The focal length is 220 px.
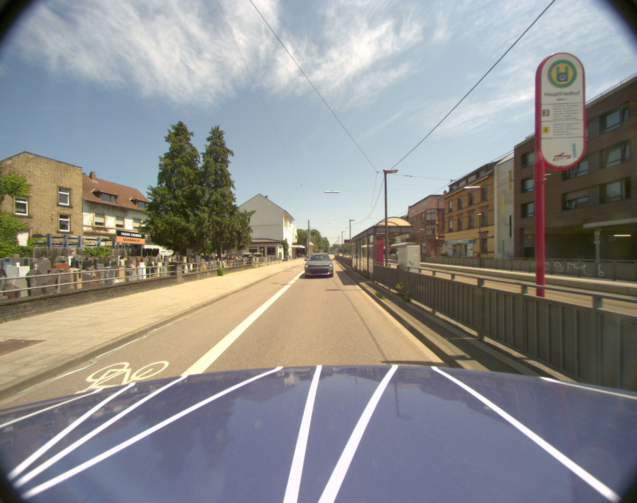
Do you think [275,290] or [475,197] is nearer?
[275,290]

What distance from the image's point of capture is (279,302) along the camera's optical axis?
7.85 metres

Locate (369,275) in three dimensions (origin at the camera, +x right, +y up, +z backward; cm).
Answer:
(255, -109, -1152)

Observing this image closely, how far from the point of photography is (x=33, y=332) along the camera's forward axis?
182 inches

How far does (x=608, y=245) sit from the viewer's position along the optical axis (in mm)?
20815

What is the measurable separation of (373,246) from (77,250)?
23.3 meters

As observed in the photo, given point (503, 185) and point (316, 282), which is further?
point (503, 185)

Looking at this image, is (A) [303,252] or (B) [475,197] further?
(A) [303,252]

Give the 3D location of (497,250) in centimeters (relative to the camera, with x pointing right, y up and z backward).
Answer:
(2418, 53, -3043)

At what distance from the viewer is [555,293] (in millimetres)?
9394

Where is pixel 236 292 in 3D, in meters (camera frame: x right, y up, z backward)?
(-3.55, -1.64, -9.52)

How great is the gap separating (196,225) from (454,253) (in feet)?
137

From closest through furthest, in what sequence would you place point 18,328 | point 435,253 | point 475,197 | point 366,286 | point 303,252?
point 18,328 < point 366,286 < point 475,197 < point 435,253 < point 303,252

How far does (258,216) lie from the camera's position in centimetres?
4699

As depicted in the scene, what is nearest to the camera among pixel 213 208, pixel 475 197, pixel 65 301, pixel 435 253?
pixel 65 301

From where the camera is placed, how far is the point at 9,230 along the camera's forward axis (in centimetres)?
2191

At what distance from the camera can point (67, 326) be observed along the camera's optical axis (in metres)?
5.00

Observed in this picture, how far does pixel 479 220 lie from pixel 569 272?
81.8 ft

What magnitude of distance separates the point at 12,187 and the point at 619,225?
5815 cm

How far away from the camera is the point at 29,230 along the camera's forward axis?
2332cm

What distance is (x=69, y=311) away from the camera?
590cm

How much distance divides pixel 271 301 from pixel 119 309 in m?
4.32

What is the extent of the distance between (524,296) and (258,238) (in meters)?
43.7
